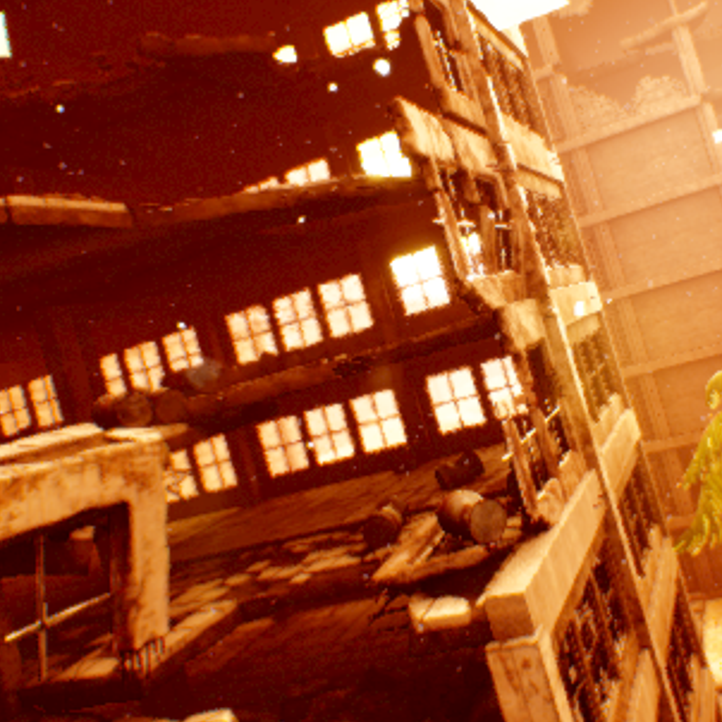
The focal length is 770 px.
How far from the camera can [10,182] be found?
1677 centimetres

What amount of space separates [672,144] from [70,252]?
23.2 meters

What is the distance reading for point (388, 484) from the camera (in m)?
17.4

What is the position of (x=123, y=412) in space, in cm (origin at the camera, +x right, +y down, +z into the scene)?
(-334, 67, 1201)

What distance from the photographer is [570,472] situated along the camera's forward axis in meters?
11.3

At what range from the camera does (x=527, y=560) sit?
8.90m

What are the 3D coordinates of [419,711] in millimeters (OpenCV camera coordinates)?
(944, 4954, 11417)

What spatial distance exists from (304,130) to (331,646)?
1204 cm

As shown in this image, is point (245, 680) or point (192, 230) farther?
point (245, 680)

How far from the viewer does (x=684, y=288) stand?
28002mm

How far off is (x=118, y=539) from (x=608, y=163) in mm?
26431

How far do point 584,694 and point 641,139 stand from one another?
23.8m

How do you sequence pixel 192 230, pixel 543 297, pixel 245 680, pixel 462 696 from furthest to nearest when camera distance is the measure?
pixel 245 680, pixel 192 230, pixel 543 297, pixel 462 696

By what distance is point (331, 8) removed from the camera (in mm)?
18570

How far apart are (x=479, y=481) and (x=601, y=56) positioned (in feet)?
104

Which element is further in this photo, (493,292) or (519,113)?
(519,113)

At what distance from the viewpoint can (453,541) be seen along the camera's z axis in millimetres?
9773

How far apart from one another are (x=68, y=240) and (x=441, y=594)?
728cm

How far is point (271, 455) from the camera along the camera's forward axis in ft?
269

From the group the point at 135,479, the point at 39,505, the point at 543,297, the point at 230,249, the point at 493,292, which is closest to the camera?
the point at 39,505

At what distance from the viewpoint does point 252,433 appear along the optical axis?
69.7 feet

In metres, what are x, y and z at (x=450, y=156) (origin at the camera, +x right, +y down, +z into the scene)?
(1.26, -2.80, 10.12)

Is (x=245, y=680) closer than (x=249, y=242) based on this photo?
No
